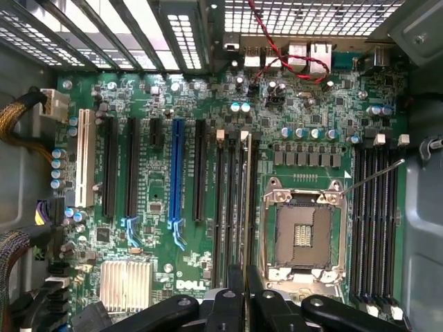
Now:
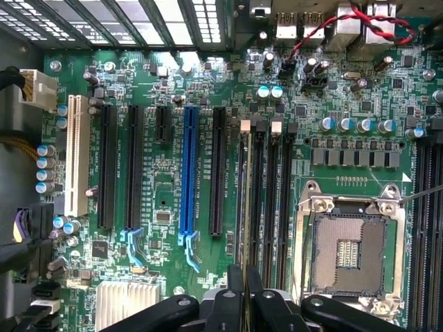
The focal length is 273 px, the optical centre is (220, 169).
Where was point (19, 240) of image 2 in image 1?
[41, 223]
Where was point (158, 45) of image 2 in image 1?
[151, 69]
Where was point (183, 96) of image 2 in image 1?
[172, 110]
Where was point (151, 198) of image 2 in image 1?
[145, 192]
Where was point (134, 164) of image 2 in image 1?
[132, 164]
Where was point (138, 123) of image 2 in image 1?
[135, 131]
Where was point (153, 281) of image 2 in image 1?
[147, 260]
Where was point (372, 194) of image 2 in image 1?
[321, 188]
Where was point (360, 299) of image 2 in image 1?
[312, 271]
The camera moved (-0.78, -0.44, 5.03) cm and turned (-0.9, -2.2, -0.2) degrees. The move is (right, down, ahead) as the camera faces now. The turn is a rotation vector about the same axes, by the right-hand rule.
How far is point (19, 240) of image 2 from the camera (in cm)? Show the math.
Match in image 1: (41, 223)
Lens distortion: small
With the camera's turn undone = (41, 223) rotated by (0.9, 2.2, 0.2) degrees = (56, 217)
Disparity in x = 56 - 19 = 37 px
Pixels from centre = 56 - 220 = -164 px
Depth = (focal length * move right - pixels from centre * move ahead) / disparity = (273 * (-0.78) - (-164) * 5.03) / 37 = (-212.94 - (-824.92)) / 37 = 611.98 / 37 = 16.5 cm
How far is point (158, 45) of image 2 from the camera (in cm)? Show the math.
Match in image 1: (151, 69)
Lens distortion: small
With the camera's turn undone = (151, 69) rotated by (0.9, 2.2, 0.2) degrees = (162, 65)
Disparity in y = 65 - 45 = 20 px
Pixels from centre = 65 - 169 = -104 px
Depth = (focal length * move down - pixels from centre * move ahead) / disparity = (273 * (-0.44) - (-104) * 5.03) / 20 = (-120.12 - (-523.12)) / 20 = 403 / 20 = 20.1 cm
